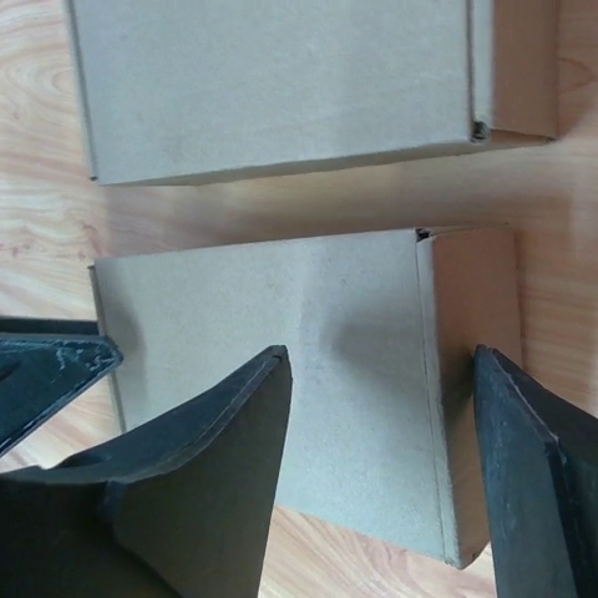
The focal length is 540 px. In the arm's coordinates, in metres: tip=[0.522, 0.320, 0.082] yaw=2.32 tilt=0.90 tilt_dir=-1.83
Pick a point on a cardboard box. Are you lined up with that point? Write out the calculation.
Cardboard box: pixel (381, 304)
Where the gripper would land if it went straight down: (360, 359)
Offset right in the picture ≈ 0.009 m
Offset up in the picture ≈ 0.017 m
Picture right, in the arm's axes = (cos(yaw), sin(yaw)) = (cos(2.32), sin(2.32)) = (-0.681, 0.732)
Picture up, in the arm's axes = (-sin(yaw), cos(yaw)) = (-0.732, -0.681)
Move = offset right · picture right + offset up · picture up = 0.009 · (-0.681, 0.732) + 0.017 · (-0.732, -0.681) = (-0.019, -0.005) m
Goal = tip + move = (0.522, 0.320) + (-0.019, -0.005) = (0.503, 0.315) m
Length of the move = √((-0.019)² + (-0.005)²) = 0.01965 m
Lined up (within 0.02 m)? 0.01965 < 0.02, so yes
